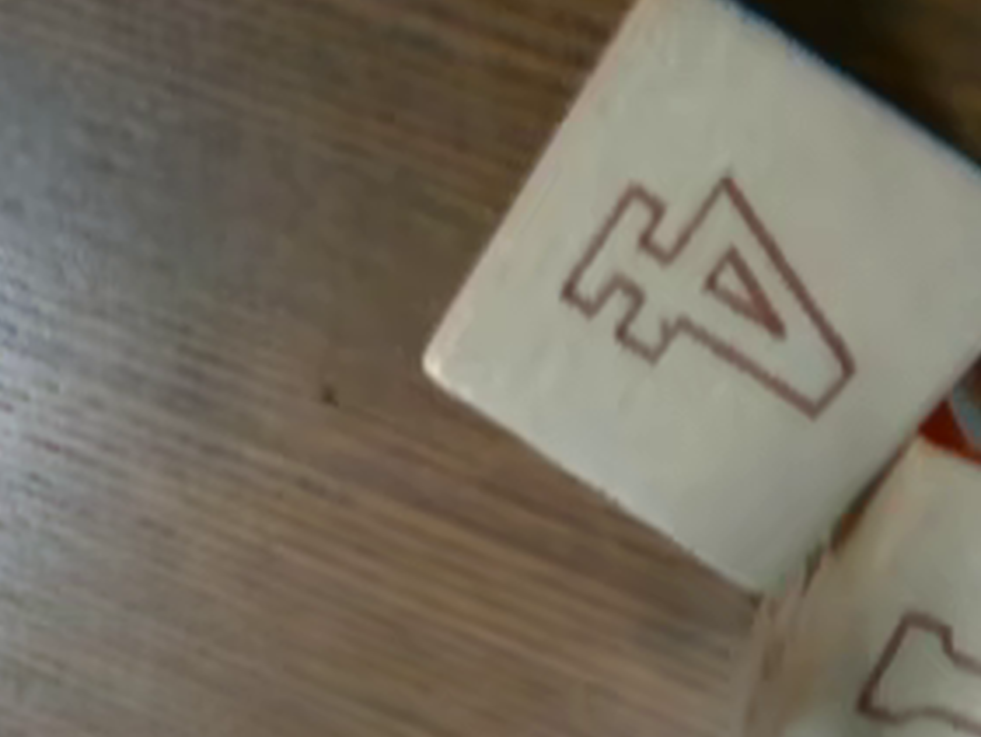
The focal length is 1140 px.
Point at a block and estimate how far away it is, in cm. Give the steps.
Position in the image: (759, 267)
Endpoints: (604, 494), (870, 96)
Size in pixels = sqrt((870 - 604)^2 + (494 - 96)^2) = 479 px
True size ≈ 3.0 cm
Distance = focal length * true size / size in pixels = 1140 * 3.0 / 479 = 7.1 cm
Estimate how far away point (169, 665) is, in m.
0.13
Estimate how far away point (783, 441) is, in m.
0.07
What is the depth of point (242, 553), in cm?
12.3
